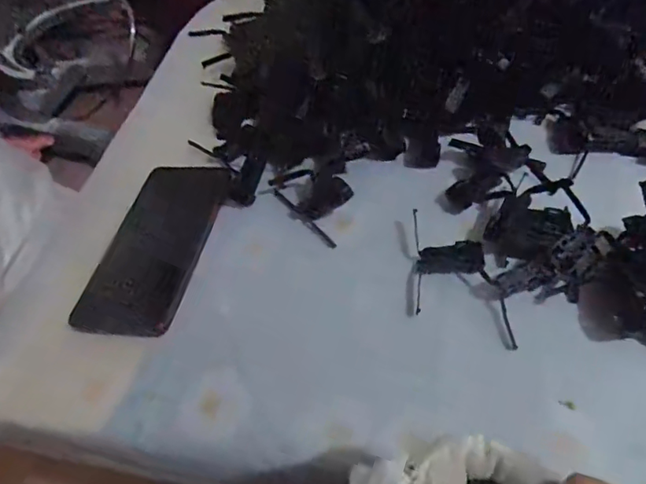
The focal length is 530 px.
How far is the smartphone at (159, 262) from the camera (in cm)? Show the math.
Edges: (197, 166), (112, 334)
True span parallel to the image plane ≈ 15.4 cm
Span in pixels = √((197 − 112)² + (334 − 166)²) = 188 px
Distance from the camera = focal length × true span ÷ span in pixels = 530 × 15.4 ÷ 188 = 43.4 cm
